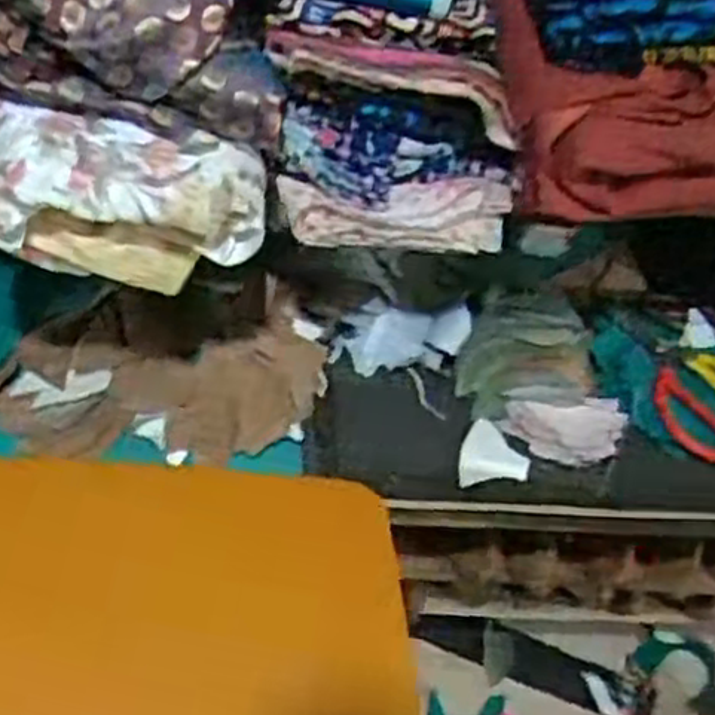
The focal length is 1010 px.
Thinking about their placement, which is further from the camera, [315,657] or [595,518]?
[595,518]

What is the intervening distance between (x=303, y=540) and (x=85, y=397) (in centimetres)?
26.6

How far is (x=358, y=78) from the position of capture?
70.2 centimetres

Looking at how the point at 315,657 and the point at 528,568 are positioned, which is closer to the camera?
the point at 315,657

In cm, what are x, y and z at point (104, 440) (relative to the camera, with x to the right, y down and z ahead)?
(-23.2, 7.6, 90.4)

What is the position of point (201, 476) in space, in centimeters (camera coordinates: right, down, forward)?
(-11.8, 9.0, 75.1)

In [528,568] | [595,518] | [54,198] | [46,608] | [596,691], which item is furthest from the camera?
[596,691]

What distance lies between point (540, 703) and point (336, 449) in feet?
2.273

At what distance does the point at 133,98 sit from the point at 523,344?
1.522 ft

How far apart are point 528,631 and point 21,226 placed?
108.3cm

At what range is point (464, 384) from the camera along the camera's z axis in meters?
0.971

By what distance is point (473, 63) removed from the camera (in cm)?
71.6

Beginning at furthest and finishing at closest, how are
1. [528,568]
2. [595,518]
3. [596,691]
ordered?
[596,691] → [528,568] → [595,518]

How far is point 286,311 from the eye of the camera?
3.282 feet

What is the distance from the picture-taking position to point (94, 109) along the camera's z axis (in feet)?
2.199

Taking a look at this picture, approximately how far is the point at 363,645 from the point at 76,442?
1.082 feet

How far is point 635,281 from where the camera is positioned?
1.159 meters

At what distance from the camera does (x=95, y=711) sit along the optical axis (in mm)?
742

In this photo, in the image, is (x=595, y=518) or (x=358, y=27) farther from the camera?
(x=595, y=518)

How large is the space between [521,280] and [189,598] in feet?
1.880

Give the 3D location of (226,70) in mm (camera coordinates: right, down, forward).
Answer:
(-88, -191, 669)

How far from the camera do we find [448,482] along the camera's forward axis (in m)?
0.907

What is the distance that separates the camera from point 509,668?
1458 millimetres
